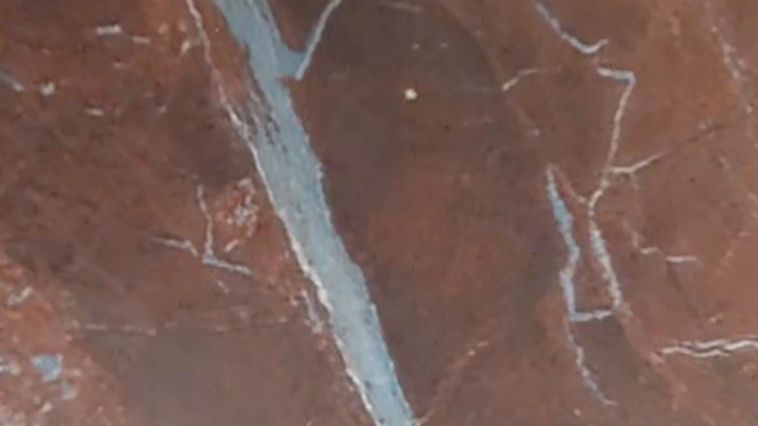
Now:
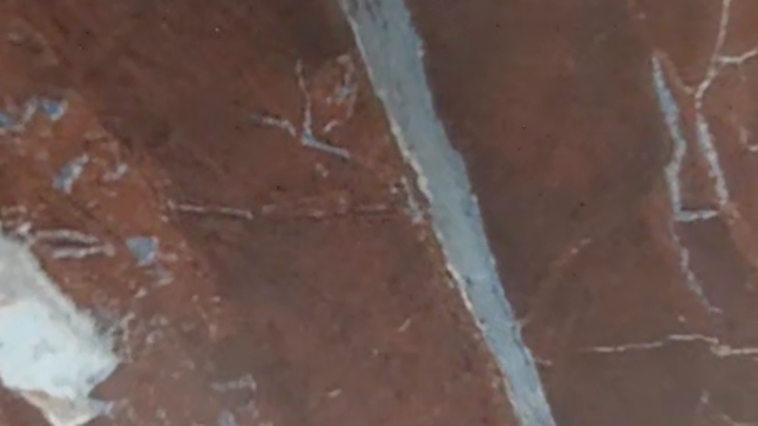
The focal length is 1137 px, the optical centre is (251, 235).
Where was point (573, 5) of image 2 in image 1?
[468, 125]
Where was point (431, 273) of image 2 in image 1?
[331, 378]
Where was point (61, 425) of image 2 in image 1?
out of view
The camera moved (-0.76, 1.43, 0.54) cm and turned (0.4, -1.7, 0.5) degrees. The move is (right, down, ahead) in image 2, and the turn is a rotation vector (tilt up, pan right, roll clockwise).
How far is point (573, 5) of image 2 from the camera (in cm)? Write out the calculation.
In image 1: (468, 125)
Lens distortion: small, but non-square pixels can throw off triangulation
Depth by eye ≈ 14.2 cm
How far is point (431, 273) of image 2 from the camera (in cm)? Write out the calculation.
In image 1: (331, 378)
Lens distortion: small, but non-square pixels can throw off triangulation
Depth by eye ≈ 14.5 cm
